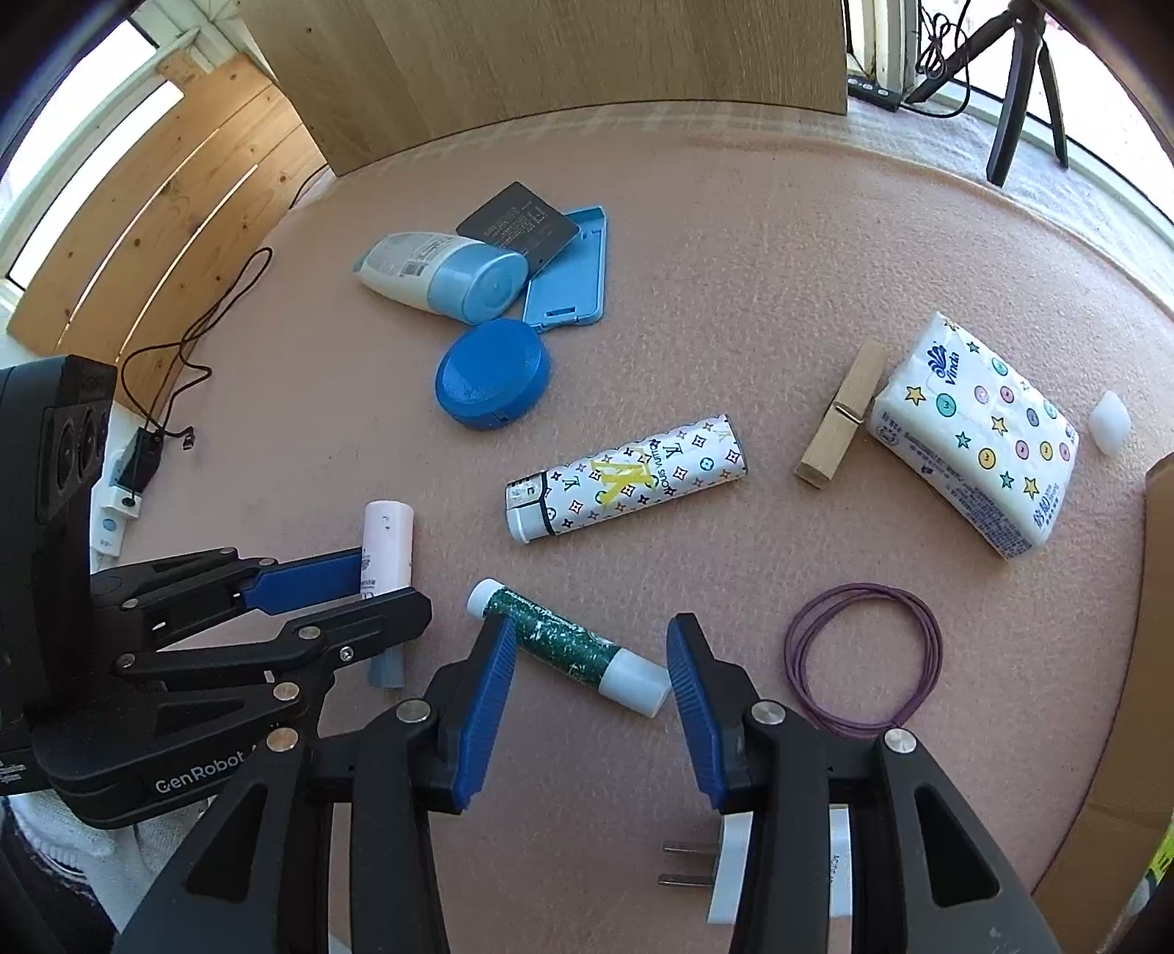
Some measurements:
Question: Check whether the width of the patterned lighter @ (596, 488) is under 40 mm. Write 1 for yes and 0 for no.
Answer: 1

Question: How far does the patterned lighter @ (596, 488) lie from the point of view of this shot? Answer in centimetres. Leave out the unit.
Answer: 14.5

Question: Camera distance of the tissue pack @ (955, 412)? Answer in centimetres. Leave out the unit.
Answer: 10.0

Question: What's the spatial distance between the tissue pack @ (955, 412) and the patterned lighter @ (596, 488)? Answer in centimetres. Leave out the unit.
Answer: 11.8

